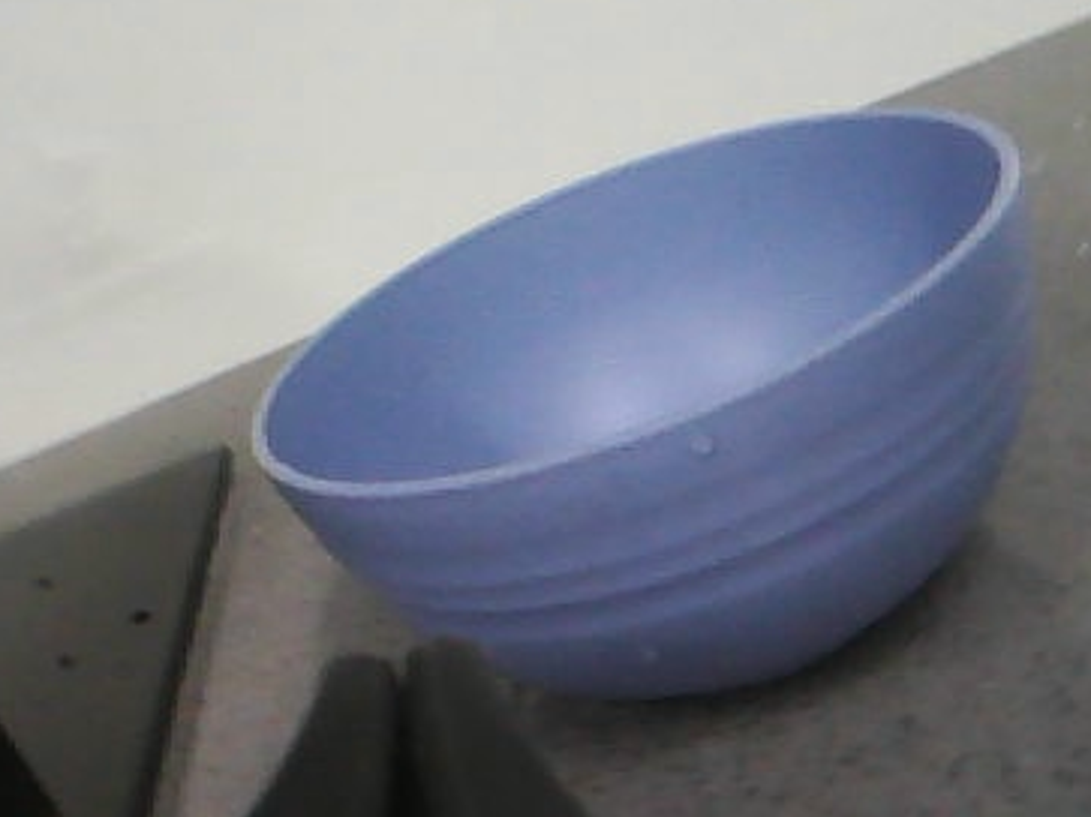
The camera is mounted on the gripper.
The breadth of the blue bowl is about twelve centimetres.
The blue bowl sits twenty-one centimetres from the camera.
